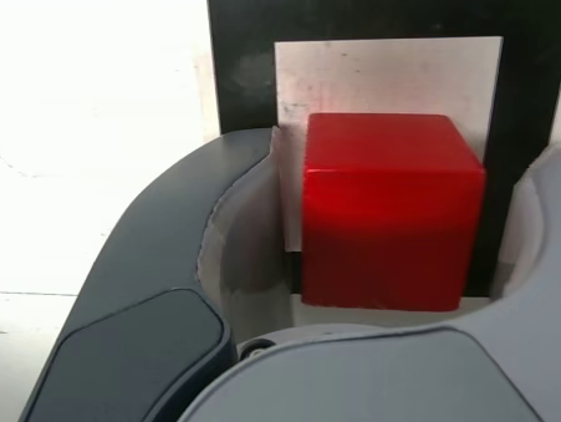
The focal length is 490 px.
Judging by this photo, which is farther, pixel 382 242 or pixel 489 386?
pixel 382 242

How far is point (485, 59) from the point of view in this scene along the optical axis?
0.130m

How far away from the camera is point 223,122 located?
14.6cm

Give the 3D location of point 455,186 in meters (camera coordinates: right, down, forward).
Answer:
(0.039, -0.006, 0.107)

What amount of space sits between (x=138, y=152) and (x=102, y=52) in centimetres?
3.2

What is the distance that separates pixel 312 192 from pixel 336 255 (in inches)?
0.67

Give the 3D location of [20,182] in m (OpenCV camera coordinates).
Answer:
(-0.088, -0.010, 0.162)

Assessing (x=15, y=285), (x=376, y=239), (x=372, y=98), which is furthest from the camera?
(x=15, y=285)

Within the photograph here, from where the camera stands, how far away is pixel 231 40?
0.133 meters

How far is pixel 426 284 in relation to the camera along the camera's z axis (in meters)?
0.118

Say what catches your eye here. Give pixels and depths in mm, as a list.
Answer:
- red cube [389,207]: 110 mm

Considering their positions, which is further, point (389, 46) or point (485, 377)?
point (389, 46)

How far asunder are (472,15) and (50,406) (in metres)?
0.126

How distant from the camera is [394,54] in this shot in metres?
0.131

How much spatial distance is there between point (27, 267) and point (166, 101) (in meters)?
0.088

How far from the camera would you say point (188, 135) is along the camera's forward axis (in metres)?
0.148

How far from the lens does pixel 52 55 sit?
0.458 feet

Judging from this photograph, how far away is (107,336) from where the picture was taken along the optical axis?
0.071 meters
